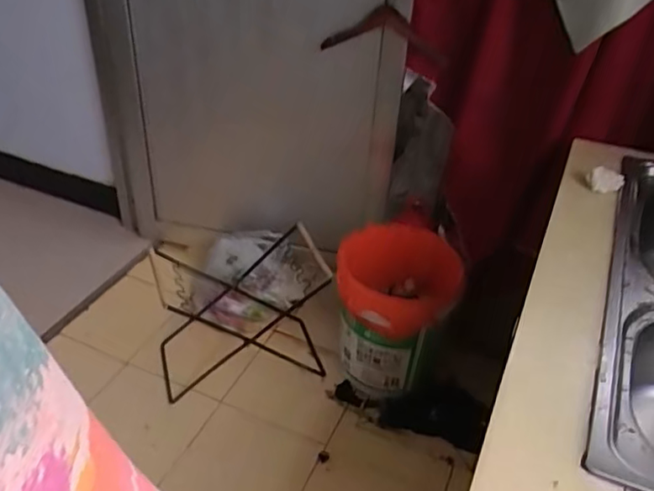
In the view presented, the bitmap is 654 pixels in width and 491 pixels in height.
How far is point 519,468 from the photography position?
0.596 m

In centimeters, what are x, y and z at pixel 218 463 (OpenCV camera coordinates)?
(-25.3, 51.1, 145.2)

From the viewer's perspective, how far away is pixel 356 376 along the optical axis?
1.618 metres

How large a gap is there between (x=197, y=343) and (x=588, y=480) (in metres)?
1.226

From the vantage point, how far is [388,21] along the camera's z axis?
128.9cm

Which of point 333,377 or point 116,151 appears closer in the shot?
point 333,377

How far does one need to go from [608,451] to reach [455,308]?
0.929m

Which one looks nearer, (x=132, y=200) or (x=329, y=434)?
(x=329, y=434)

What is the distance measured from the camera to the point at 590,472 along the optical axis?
1.954ft

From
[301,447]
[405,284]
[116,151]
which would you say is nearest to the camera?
[301,447]

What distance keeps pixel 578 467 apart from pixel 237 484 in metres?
0.984

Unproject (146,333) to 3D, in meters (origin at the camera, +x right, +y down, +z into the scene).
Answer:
(-0.510, 0.248, 1.751)

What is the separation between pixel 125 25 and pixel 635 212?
129.1cm

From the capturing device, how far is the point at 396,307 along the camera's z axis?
1366mm

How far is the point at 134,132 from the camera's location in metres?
1.800

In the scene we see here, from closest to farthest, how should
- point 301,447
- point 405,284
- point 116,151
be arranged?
point 301,447, point 405,284, point 116,151

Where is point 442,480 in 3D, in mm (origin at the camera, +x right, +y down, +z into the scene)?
(271, 552, 1455)

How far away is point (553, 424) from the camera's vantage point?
0.637 metres

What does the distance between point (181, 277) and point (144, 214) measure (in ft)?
1.883

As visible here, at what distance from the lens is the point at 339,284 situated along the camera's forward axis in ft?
4.825

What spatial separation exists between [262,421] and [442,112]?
0.945 m

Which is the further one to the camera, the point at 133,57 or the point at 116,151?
the point at 116,151

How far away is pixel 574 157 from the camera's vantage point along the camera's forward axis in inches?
48.79
